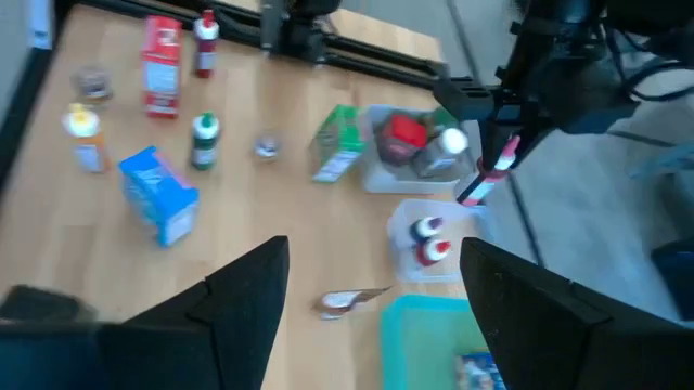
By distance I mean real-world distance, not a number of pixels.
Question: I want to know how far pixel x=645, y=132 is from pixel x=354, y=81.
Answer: 3734 mm

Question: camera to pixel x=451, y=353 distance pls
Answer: 546 mm

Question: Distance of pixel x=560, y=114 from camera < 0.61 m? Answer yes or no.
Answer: yes

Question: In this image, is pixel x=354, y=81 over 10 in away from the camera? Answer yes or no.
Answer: yes

